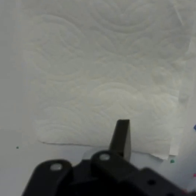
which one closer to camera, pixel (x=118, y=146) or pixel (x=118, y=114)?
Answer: pixel (x=118, y=146)
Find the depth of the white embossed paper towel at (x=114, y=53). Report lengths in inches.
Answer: roughly 9.1 inches
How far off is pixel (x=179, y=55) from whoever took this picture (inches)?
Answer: roughly 8.6 inches
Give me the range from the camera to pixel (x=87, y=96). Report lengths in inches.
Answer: roughly 10.2 inches
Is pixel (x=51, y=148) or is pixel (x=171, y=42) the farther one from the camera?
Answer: pixel (x=51, y=148)
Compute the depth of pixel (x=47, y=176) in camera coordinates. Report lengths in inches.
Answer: roughly 4.2 inches
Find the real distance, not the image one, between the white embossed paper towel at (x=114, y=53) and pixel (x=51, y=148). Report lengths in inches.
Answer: roughly 5.2 inches
